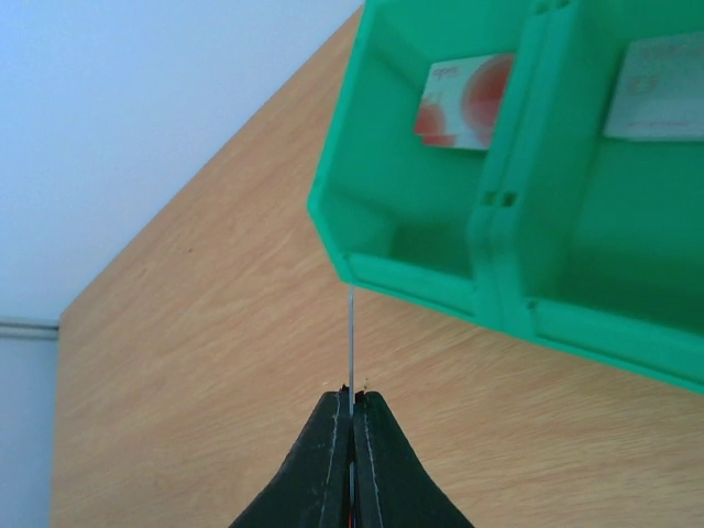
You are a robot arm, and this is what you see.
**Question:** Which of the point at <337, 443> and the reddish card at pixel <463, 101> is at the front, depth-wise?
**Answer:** the point at <337, 443>

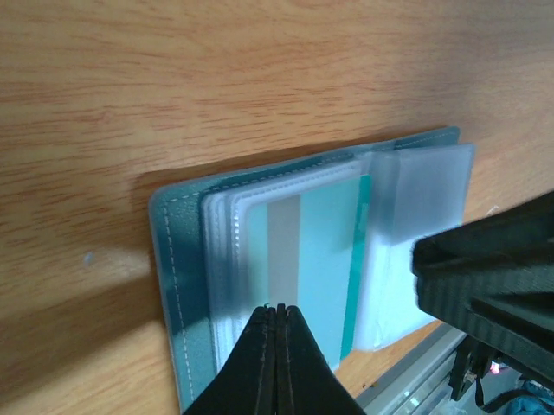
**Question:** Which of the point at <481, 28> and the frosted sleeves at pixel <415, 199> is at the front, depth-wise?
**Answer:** the frosted sleeves at pixel <415, 199>

